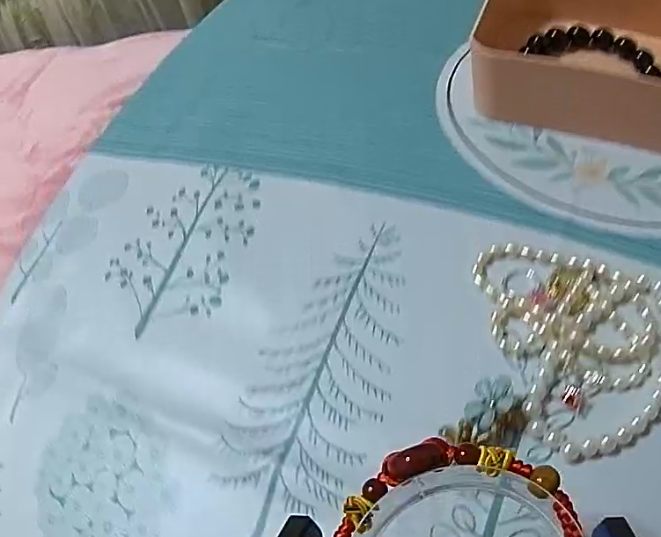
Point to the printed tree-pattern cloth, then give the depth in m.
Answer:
[187, 341], 0.245 m

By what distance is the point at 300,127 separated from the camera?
1.012ft

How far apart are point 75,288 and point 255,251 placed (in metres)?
0.114

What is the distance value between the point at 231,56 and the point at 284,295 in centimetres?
22.3

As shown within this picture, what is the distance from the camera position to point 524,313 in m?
0.210

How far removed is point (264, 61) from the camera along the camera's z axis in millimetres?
361

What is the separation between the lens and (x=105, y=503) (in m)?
0.212

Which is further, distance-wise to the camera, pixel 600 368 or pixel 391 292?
pixel 391 292

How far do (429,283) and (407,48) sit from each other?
184 millimetres

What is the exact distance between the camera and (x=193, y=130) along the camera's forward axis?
335 millimetres

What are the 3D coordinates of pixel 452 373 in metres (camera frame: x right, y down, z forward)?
(0.048, 0.041, 0.205)

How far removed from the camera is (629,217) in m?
0.226

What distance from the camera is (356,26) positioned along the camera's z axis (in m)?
0.363

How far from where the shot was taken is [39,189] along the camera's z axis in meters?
0.581

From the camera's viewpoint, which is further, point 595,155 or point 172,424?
point 595,155

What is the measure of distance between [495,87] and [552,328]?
5.18 inches

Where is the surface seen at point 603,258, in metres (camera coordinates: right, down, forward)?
(0.118, -0.008, 0.216)

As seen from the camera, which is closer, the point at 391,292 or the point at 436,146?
the point at 391,292
